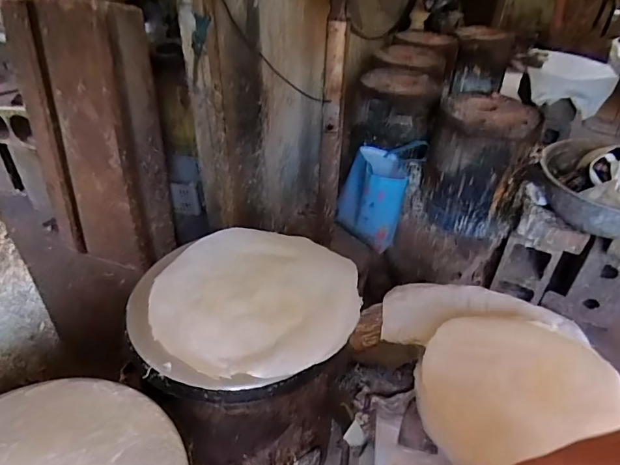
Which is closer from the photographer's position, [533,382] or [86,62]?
[533,382]

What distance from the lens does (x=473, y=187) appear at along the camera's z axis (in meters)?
1.698

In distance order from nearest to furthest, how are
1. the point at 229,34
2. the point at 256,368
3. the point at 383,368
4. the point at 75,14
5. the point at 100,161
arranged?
the point at 256,368, the point at 383,368, the point at 229,34, the point at 75,14, the point at 100,161

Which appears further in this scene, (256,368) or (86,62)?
(86,62)

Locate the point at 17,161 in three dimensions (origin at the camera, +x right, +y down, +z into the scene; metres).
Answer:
(-1.628, -0.397, 2.409)

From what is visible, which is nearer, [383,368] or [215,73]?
[383,368]

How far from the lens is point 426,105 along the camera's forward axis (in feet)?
6.120

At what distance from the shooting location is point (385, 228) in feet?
6.183

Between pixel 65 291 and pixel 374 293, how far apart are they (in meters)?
1.349

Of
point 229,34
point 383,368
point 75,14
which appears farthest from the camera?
point 75,14

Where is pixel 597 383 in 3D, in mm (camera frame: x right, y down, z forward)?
(547, 288, 823)

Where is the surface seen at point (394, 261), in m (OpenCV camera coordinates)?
(0.373, 0.128, 1.910)

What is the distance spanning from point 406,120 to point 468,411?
49.73 inches

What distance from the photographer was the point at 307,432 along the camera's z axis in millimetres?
837

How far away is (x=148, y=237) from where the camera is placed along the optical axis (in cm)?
188.8

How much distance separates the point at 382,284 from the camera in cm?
190.8

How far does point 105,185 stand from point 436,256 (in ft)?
4.833

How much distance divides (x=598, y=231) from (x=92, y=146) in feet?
6.746

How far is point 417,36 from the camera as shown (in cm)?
255.0

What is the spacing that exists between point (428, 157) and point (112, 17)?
52.61 inches

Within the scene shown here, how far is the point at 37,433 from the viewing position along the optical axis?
1.858 ft

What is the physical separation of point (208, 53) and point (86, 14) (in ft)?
1.663

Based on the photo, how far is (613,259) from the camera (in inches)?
70.13
